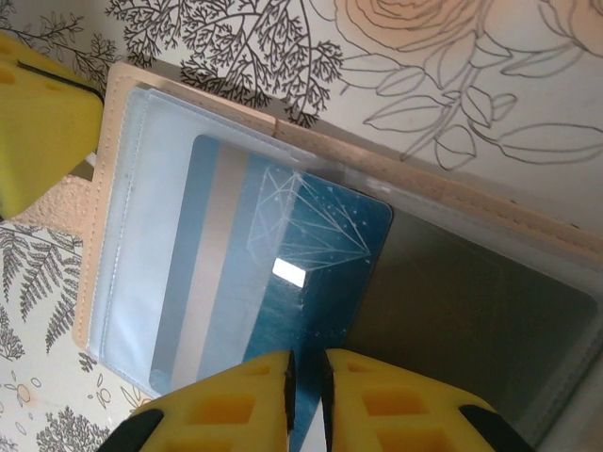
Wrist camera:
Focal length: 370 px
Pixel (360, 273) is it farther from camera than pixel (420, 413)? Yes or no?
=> Yes
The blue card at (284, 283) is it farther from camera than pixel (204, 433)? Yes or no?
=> Yes
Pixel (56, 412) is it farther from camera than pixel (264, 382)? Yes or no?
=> Yes
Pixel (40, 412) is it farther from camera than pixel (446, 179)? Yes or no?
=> Yes
